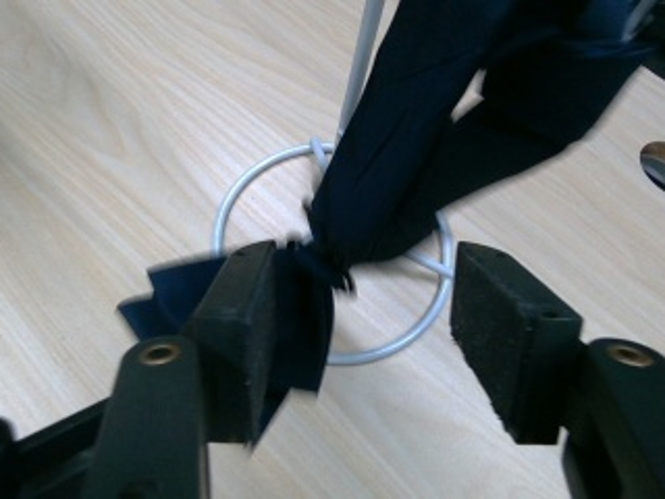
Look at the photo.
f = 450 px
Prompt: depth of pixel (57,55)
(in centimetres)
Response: I'd estimate 29 centimetres.

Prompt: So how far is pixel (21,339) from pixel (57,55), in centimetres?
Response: The distance is about 19 centimetres.

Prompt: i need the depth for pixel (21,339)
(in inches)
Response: Maybe 8 inches.

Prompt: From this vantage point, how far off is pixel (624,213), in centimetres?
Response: Looks like 30 centimetres.

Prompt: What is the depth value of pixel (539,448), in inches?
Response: Pixel (539,448) sits about 9 inches away.

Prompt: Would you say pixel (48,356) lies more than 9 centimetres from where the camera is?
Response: Yes.

